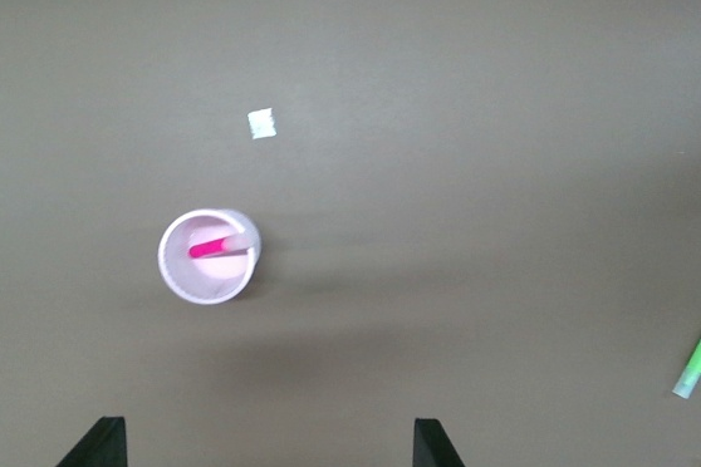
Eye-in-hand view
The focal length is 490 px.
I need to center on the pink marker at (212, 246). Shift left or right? I'd say left.
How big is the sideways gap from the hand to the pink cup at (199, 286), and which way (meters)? It's 0.101 m to the left.
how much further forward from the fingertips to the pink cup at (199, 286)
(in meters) Roughly 0.355 m ahead of the tips.
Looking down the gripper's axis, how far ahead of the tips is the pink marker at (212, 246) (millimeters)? It's 363 mm.
